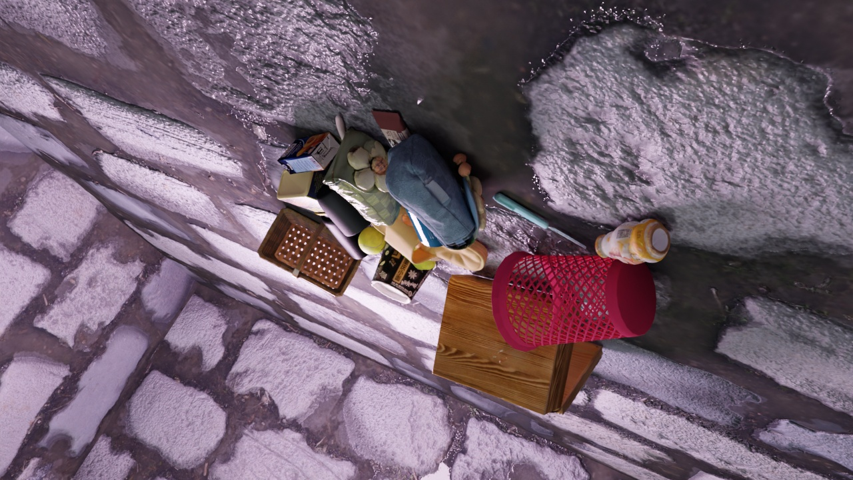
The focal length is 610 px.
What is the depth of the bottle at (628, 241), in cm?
89.6
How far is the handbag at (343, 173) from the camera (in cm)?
106.4
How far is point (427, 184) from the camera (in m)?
0.909
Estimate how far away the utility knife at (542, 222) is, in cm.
101.8
